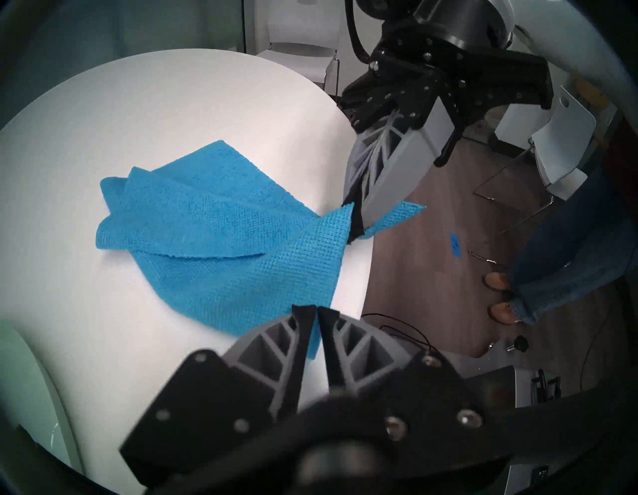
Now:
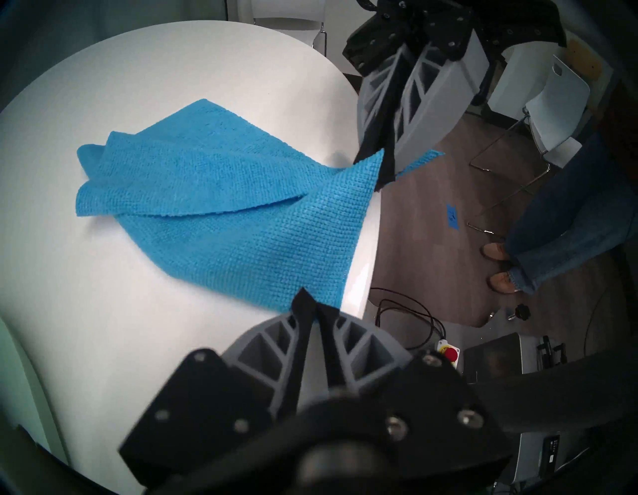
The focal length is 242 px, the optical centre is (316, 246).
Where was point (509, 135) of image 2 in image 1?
[515, 164]
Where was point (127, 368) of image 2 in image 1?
[137, 390]
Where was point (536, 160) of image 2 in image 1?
[542, 191]
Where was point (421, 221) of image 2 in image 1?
[424, 248]
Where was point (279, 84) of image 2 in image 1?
[286, 128]
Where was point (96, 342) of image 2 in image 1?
[110, 365]
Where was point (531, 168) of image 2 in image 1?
[537, 198]
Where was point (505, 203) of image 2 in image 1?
[508, 233]
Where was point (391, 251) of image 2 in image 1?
[392, 276]
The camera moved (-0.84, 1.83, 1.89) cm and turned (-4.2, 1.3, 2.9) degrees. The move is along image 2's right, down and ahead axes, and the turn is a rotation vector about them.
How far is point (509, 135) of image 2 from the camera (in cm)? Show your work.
Same point in image 1: (515, 164)
Lens distortion: too large to triangulate
Depth by eye ≈ 171.1 cm
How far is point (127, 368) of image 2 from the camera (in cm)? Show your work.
Same point in image 1: (137, 390)
Lens distortion: too large to triangulate
Depth by eye ≈ 10.0 cm
